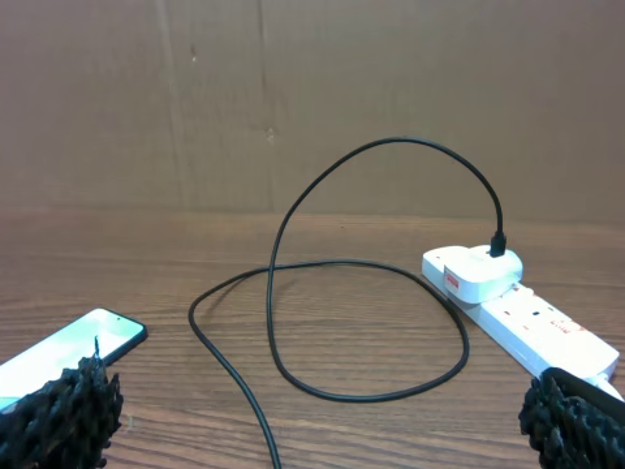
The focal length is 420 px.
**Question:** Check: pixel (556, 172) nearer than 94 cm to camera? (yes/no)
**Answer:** Yes

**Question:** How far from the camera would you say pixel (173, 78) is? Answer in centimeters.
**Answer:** Approx. 60.5 cm

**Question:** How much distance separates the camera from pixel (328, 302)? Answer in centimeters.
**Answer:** Approx. 43.6 cm

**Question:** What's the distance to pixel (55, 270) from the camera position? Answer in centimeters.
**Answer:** Approx. 52.5 cm

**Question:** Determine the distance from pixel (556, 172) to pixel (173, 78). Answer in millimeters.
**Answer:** Approx. 551 mm

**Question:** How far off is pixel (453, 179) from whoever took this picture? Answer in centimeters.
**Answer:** Approx. 59.4 cm

